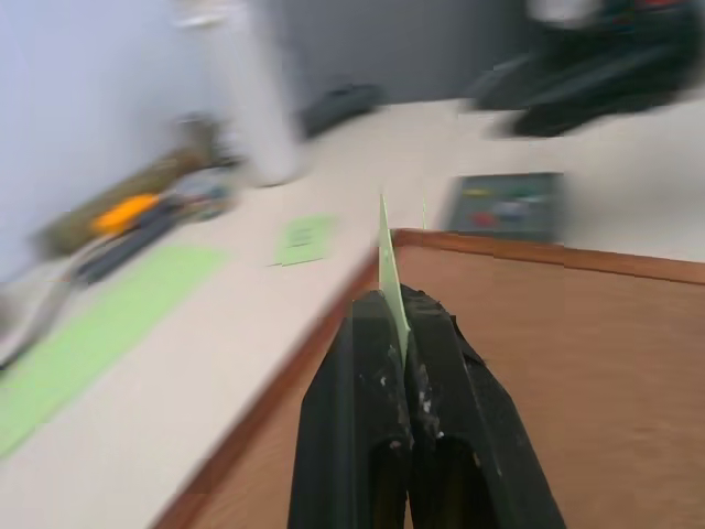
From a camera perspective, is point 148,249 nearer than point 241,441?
No

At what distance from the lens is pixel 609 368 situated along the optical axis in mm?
204

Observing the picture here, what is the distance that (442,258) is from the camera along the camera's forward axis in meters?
0.30

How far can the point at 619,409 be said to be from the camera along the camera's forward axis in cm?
18.8

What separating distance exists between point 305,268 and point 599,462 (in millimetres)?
242

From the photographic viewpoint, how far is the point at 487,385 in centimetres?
6.7

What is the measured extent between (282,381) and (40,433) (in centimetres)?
17.7

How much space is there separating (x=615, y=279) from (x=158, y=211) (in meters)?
0.47

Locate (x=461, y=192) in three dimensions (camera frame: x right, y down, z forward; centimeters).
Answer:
(9.4, -6.5, 37.9)

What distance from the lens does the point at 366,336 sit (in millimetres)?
72

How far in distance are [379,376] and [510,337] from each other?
7.41 inches

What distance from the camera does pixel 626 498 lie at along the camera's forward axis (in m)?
0.16

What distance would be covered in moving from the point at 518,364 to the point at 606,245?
123mm

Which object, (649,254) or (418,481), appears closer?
(418,481)

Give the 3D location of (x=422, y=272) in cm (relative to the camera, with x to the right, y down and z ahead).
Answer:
(4.7, 0.4, 29.5)

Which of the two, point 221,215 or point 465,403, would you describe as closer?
point 465,403

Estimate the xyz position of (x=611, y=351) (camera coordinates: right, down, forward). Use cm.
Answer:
(12.7, 4.1, 21.1)

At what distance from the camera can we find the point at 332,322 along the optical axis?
0.28 metres

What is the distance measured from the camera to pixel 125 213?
20.82 inches

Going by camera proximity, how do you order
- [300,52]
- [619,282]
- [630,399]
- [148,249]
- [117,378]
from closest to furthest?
[630,399] → [619,282] → [117,378] → [148,249] → [300,52]

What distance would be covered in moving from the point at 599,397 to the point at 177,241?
413 mm

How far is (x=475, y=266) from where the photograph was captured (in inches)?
11.30

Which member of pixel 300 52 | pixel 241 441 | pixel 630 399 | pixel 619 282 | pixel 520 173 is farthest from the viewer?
pixel 300 52
